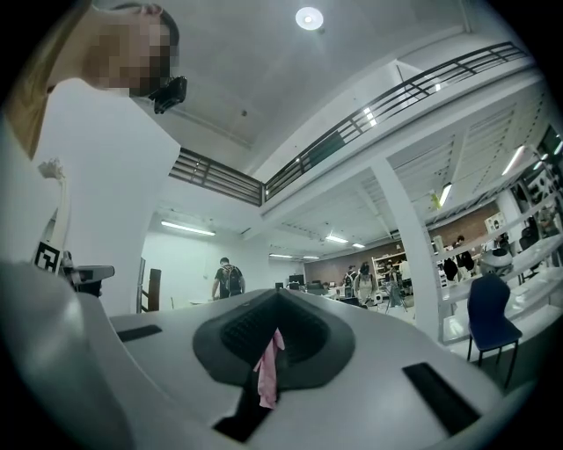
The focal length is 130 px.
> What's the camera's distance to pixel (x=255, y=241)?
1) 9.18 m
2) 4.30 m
2)
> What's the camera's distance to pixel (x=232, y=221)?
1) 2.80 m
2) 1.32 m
1)
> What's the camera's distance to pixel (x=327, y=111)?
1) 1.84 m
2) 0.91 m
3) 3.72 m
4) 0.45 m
3)
